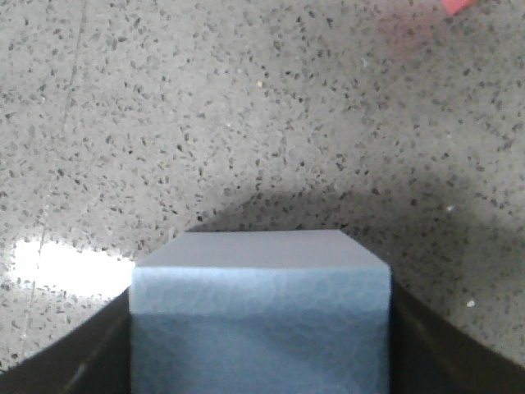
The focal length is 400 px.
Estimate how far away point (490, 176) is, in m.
0.152
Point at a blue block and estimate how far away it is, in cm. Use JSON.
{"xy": [277, 311], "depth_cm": 9.4}
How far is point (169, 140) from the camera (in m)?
0.152
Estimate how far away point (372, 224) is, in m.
0.152
